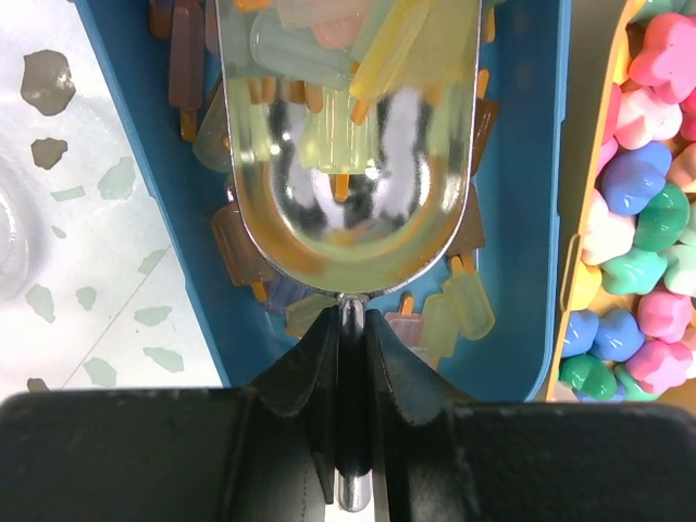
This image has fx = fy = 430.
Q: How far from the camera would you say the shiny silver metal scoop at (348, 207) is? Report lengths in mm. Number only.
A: 120
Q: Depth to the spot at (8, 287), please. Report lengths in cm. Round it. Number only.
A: 15
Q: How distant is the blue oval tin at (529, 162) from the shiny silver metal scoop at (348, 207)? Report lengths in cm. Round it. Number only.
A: 5
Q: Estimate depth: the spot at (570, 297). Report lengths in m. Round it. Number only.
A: 0.13
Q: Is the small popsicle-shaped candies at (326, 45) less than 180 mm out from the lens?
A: Yes.
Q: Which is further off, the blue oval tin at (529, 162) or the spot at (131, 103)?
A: blue oval tin at (529, 162)
